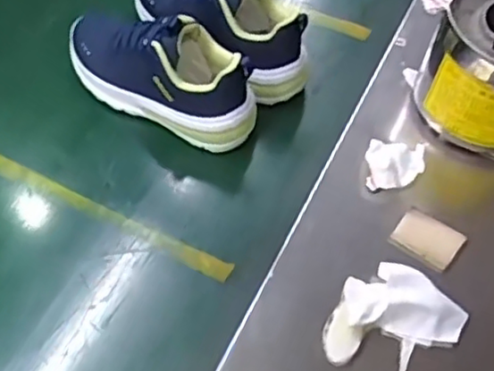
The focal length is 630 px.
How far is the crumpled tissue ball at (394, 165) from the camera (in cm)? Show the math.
Edge pixels: (365, 161), (424, 161)
Real size ≈ 5.7 cm
Size in pixels = 424 - 365 = 59 px
Distance from the camera = focal length × real size / size in pixels = 630 × 5.7 / 59 = 60.9 cm
